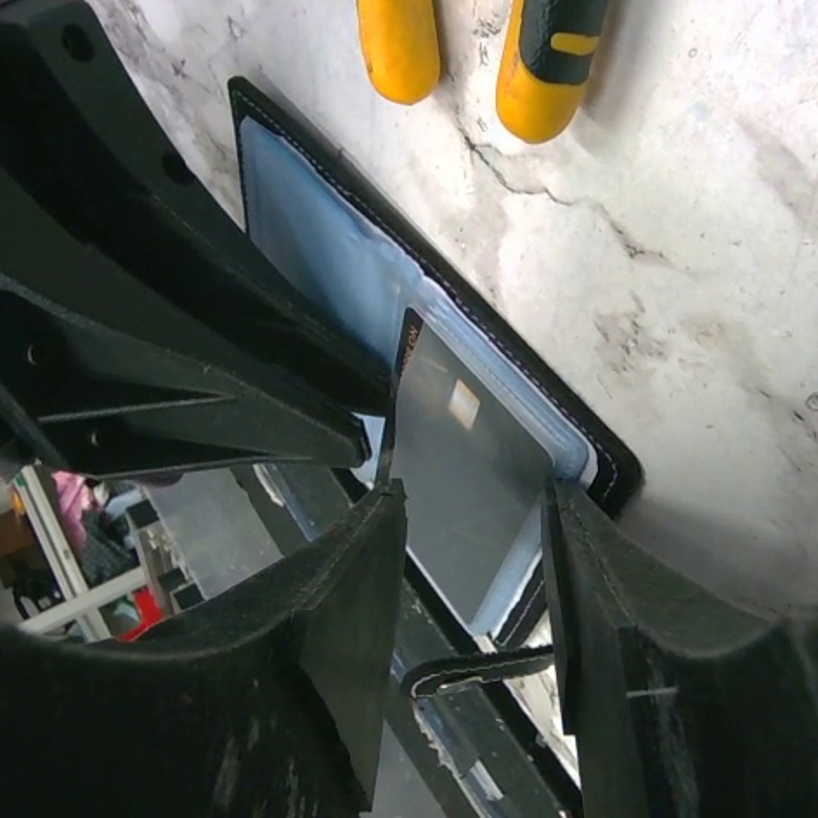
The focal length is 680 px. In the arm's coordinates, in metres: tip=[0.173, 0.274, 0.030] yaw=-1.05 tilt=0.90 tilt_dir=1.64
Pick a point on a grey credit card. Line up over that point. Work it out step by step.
Grey credit card: at (473, 465)
Where the gripper would land: (521, 472)
Error right in the image ≈ -0.017 m
Error up in the image ≈ -0.007 m
Image right, in the arm's axes = (cos(yaw), sin(yaw)) = (cos(-1.05), sin(-1.05)) = (0.498, -0.867)
Image up, in the arm's axes = (-sin(yaw), cos(yaw)) = (0.867, 0.498)
Move = error right * image right + error up * image up = -0.017 * (0.498, -0.867) + (-0.007) * (0.867, 0.498) = (-0.015, 0.011) m
Target = tip + move = (0.173, 0.274) + (-0.015, 0.011) = (0.158, 0.285) m
Length of the move = sqrt((-0.015)^2 + 0.011^2) = 0.019 m
Lined up before the move (within 0.02 m)? 0.019 < 0.02, so yes
